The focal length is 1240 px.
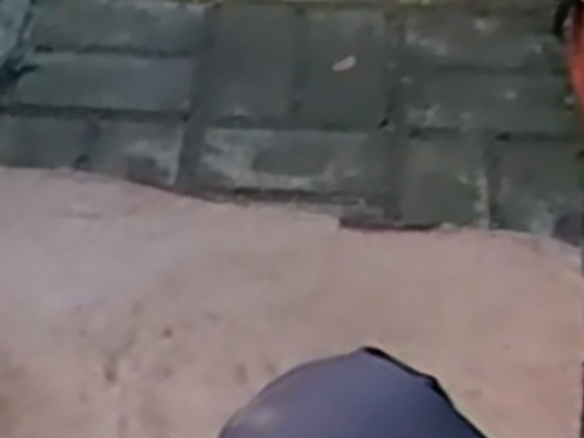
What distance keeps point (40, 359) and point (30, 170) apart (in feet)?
0.778

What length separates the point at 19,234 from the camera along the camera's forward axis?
116.2cm

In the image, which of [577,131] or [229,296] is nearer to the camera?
[229,296]

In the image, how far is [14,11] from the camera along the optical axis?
55.62 inches

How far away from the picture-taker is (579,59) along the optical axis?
1.207 m

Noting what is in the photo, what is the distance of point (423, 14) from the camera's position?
145.1 cm

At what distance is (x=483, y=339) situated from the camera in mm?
1121

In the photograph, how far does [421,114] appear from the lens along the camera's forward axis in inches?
51.99

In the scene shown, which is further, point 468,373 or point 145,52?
point 145,52

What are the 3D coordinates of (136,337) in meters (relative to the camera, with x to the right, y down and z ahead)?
(-0.131, 0.100, 1.067)

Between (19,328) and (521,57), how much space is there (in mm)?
633

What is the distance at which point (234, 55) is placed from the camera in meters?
1.376

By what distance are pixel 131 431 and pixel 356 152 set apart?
40.1cm

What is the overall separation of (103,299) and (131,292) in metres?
0.027

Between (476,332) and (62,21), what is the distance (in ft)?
1.968

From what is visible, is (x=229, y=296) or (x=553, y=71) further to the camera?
(x=553, y=71)

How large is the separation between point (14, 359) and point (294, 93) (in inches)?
17.33

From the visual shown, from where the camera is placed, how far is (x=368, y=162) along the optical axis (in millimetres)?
1259

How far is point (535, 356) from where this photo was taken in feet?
3.630

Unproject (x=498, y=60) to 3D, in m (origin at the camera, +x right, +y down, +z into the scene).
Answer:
(0.232, -0.177, 1.384)

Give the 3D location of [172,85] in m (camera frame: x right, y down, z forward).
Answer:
(-0.127, -0.144, 1.337)
